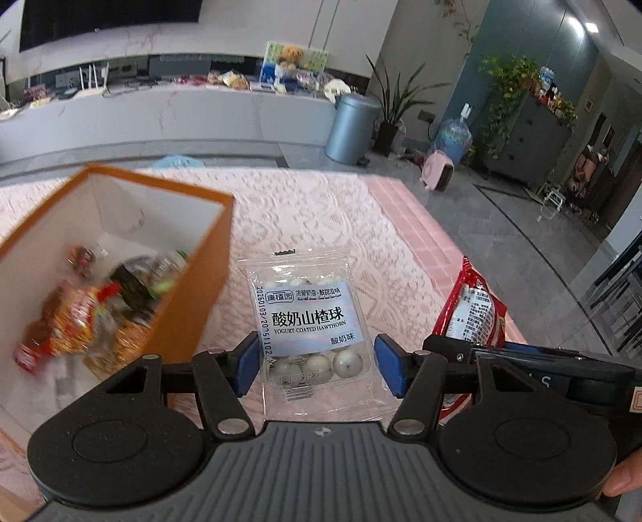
[request] what is distance of the open orange box @ 193,305 to the camera
[reply] 0.8 ft
[request] The surface at 391,327 from the surface at 506,214, distance?
[reply] 6.8 ft
[request] Work out how far the surface at 531,221 is from the camera's viewpoint.
[reply] 6.6 ft
